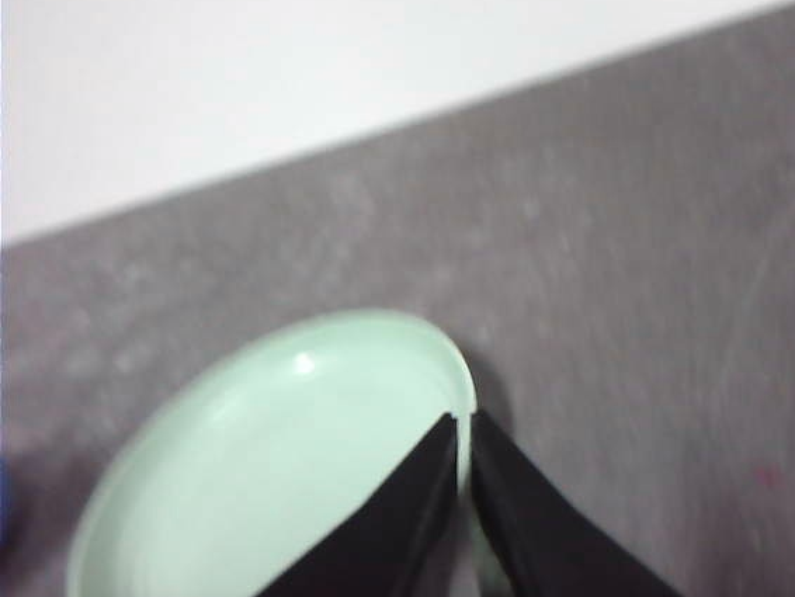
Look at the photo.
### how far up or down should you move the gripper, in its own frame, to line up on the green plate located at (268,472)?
down by 13.8 cm

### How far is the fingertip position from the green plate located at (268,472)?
23.7 cm

